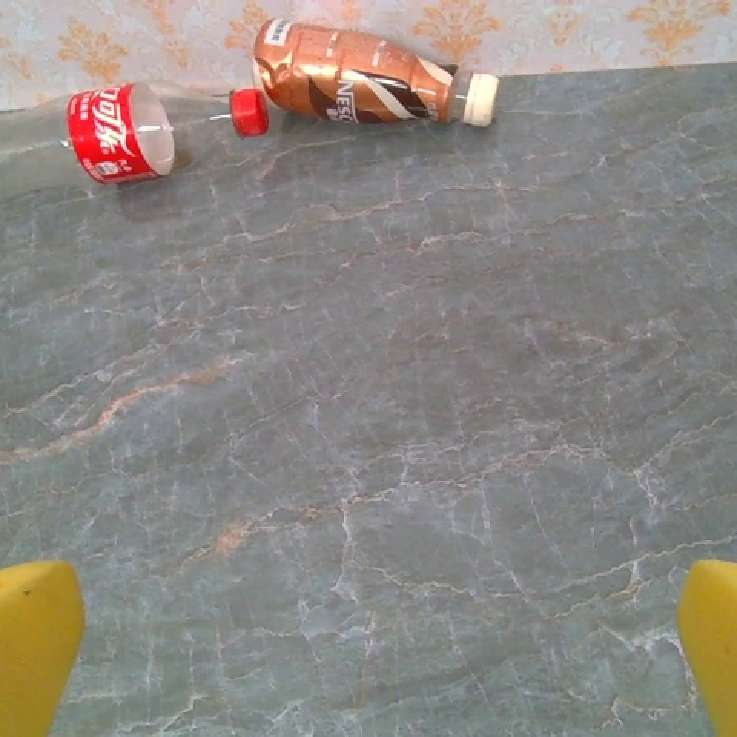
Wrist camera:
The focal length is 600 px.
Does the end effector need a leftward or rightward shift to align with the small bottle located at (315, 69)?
left
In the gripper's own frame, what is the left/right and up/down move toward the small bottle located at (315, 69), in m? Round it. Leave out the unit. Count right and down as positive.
[-0.04, -0.07]
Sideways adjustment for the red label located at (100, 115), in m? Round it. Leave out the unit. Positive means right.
-0.18
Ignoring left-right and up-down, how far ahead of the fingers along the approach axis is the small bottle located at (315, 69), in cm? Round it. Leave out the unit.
37
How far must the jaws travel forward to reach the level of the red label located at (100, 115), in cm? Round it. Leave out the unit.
36
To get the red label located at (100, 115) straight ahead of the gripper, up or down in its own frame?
up
